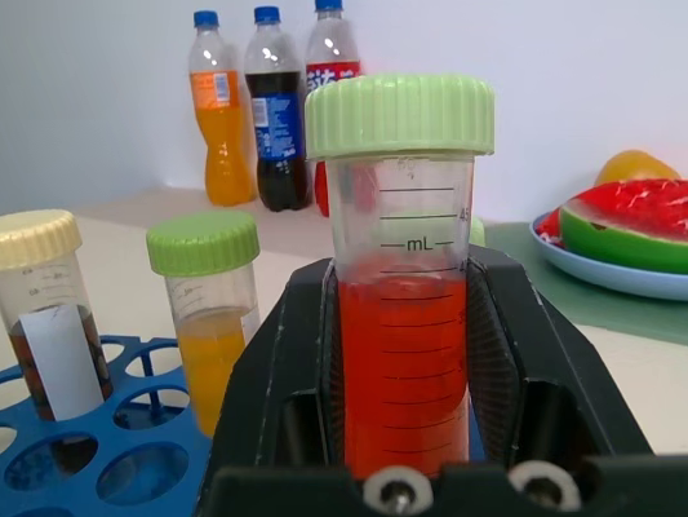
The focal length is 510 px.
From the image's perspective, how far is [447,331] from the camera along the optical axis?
91 millimetres

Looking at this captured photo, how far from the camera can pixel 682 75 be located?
437 mm

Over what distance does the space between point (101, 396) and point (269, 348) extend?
0.155m

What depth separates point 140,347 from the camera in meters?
0.238

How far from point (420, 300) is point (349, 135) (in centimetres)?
3.0

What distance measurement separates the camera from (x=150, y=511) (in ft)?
0.489

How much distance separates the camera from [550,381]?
0.064 meters

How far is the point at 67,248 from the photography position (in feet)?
0.571

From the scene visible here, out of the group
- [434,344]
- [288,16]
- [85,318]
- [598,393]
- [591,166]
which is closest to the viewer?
[598,393]

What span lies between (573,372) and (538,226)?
39.2 cm

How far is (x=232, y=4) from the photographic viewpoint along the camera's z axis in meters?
0.659

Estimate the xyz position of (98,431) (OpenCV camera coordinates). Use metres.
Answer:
(-0.089, 0.062, 0.184)

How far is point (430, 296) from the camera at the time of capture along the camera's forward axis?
0.287ft

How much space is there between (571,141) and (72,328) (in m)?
0.472

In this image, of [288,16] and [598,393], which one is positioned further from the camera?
[288,16]

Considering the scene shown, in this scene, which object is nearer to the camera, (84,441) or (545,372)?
(545,372)

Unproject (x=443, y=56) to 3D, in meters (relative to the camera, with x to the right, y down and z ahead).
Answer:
(0.105, -0.213, 0.538)

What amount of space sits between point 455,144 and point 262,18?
590mm

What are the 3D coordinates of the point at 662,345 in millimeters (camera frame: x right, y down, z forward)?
(193, 53, 303)

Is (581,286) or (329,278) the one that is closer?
(329,278)

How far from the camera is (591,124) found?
0.484m

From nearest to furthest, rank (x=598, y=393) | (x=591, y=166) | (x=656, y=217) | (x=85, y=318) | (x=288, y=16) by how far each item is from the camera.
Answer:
(x=598, y=393)
(x=85, y=318)
(x=656, y=217)
(x=591, y=166)
(x=288, y=16)

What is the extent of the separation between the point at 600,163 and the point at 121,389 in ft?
1.529
